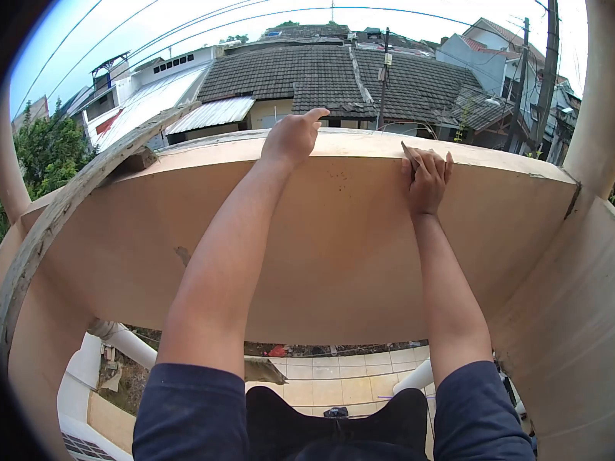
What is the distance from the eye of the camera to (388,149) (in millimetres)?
432

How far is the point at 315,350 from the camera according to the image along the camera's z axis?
3499 millimetres

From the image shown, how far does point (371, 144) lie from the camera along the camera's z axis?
1.471ft

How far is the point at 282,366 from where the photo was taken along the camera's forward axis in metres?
3.22

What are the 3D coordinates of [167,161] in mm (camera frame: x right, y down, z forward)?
(-336, -160, 472)

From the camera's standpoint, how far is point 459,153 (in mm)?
438

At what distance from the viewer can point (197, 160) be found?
44.4 cm

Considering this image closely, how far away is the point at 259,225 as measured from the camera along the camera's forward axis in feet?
0.88

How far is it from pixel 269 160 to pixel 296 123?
8.3cm

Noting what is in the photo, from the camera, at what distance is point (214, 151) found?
1.547ft

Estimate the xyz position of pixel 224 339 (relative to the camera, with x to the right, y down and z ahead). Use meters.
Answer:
(-0.080, 0.100, 0.195)

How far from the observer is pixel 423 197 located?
396 millimetres

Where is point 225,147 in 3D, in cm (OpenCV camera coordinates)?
(-18.8, -18.5, 48.7)
